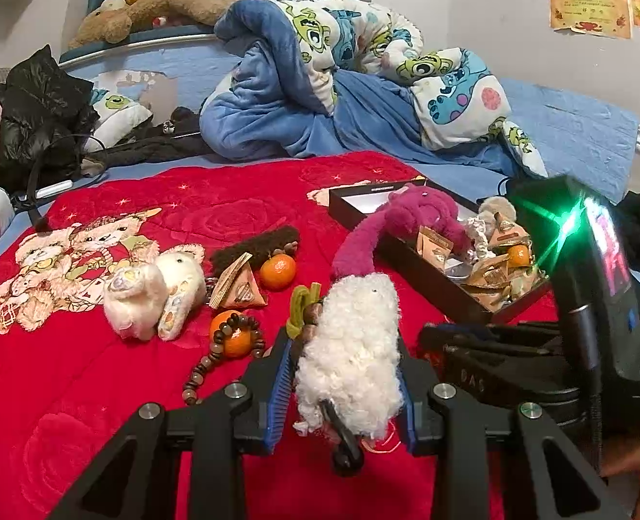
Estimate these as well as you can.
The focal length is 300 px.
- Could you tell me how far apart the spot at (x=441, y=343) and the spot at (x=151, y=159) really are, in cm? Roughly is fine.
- ~97 cm
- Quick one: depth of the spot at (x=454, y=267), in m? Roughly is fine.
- The camera is 0.32 m from the spot at (x=454, y=267).
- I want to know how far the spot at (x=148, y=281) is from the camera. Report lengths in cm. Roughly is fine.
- Its depth is about 21 cm.
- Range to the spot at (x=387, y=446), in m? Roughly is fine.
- About 0.16 m from the camera.
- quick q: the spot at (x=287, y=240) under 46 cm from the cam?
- yes
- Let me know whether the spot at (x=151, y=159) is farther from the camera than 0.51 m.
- yes
